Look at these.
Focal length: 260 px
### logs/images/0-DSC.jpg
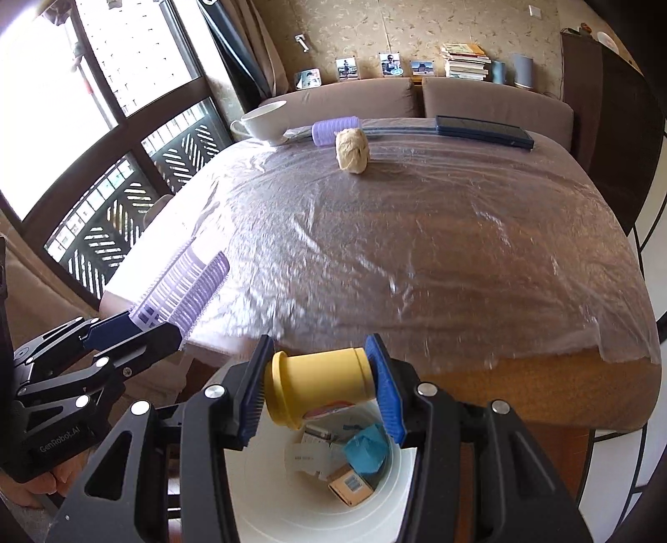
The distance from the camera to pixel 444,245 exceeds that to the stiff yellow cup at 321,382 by 98 mm.
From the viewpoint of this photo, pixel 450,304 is 161 mm away.
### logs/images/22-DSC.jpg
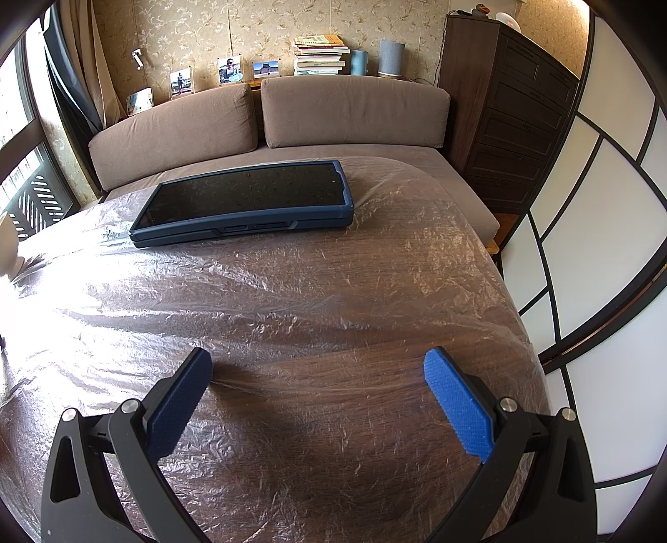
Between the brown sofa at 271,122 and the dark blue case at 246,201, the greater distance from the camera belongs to the brown sofa.
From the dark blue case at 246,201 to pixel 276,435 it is 141 mm.
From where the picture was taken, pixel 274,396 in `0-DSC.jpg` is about 92 mm away.
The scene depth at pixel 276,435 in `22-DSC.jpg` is 96 mm.
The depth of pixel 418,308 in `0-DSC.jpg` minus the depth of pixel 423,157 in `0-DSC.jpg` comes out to -112 mm.
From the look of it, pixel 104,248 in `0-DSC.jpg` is 918 mm from the camera.
